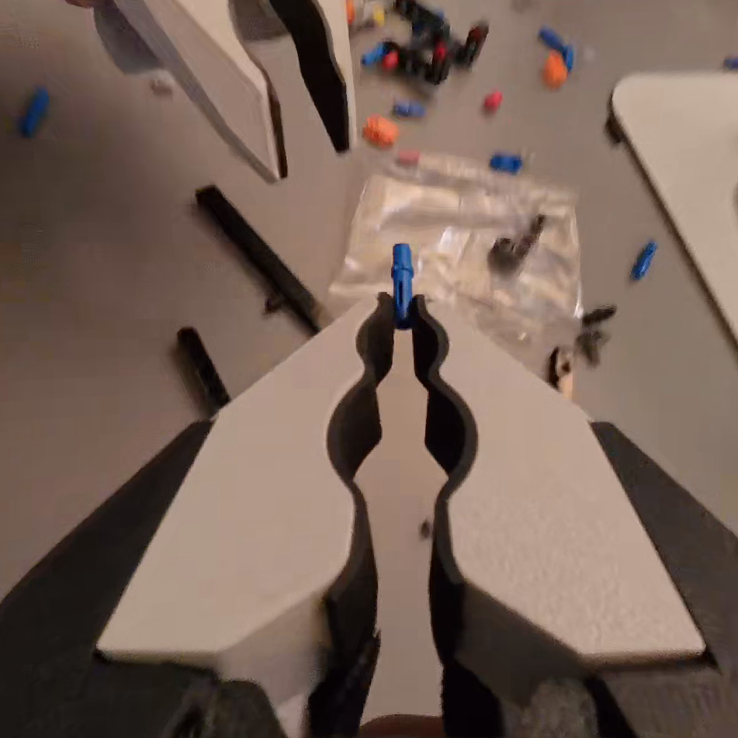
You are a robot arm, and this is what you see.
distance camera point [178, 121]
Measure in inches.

The distance from the camera to point [178, 121] is 11.1 in.

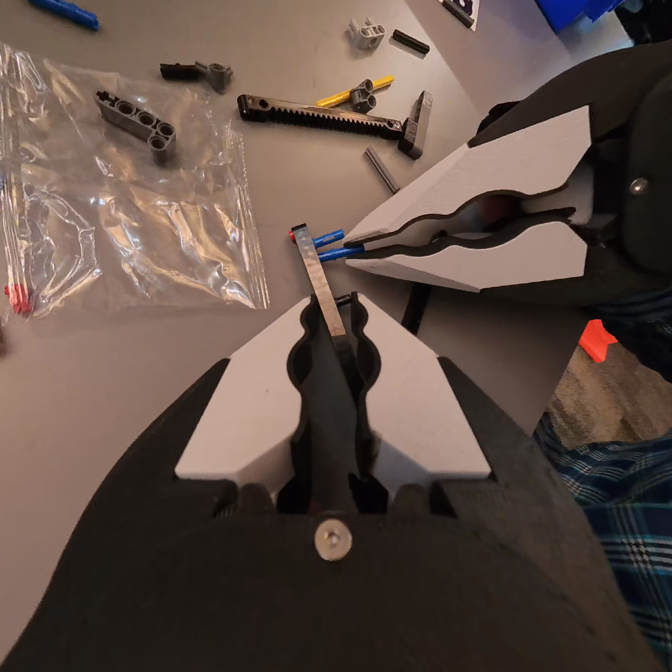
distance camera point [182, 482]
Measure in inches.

The distance from the camera to point [182, 482] is 2.4 in.

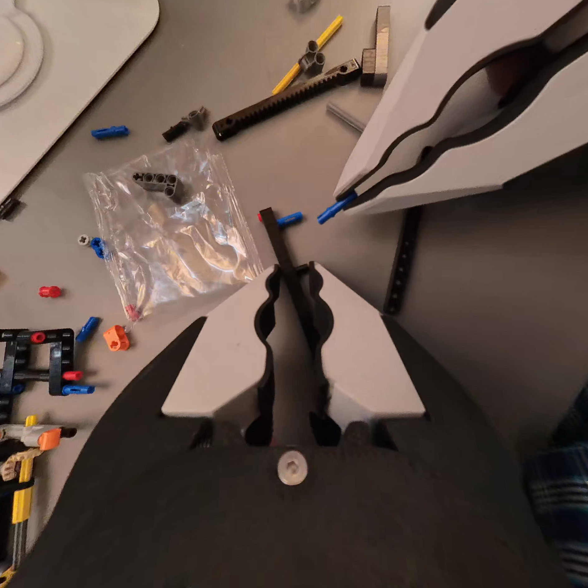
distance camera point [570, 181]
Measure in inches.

The distance from the camera to point [570, 181] is 5.9 in.

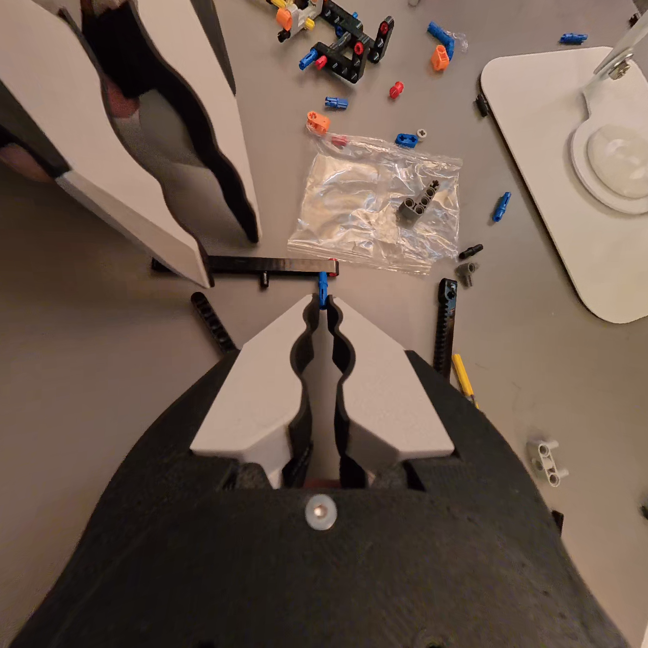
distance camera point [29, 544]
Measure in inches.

The distance from the camera to point [29, 544] is 4.7 in.

